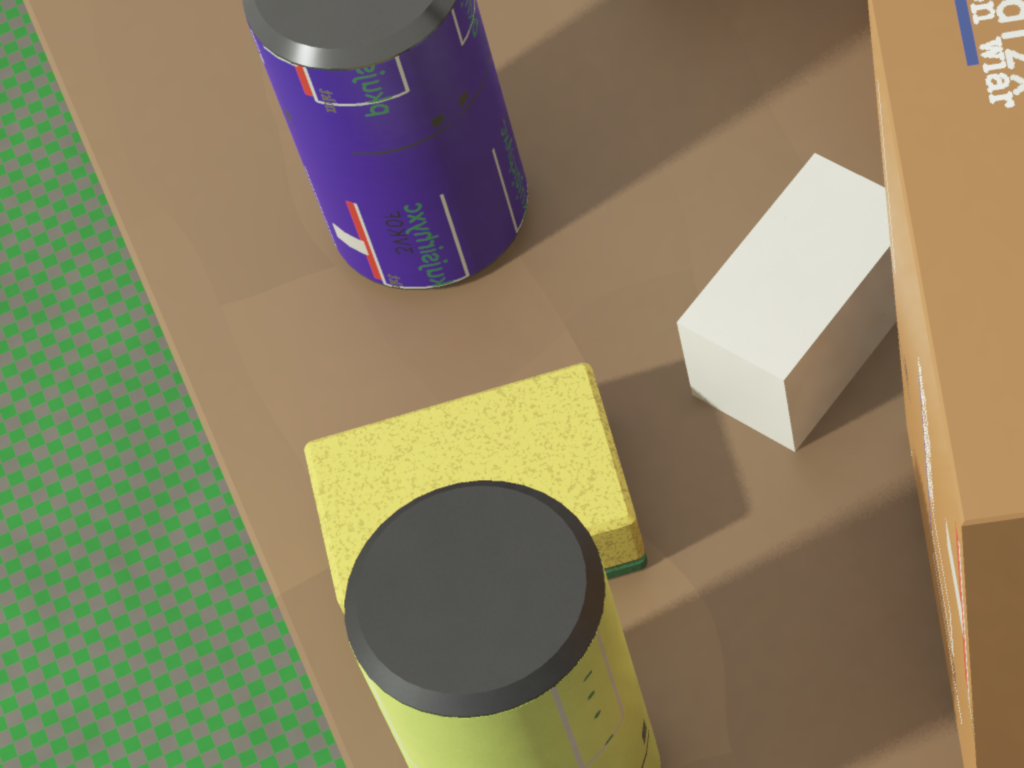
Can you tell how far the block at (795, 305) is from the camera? 0.797 meters.
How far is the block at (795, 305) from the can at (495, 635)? 0.180 meters.
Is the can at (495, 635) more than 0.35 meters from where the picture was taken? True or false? True.
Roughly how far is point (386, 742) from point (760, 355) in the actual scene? 0.156 meters.
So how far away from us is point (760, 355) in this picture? 0.790 meters.
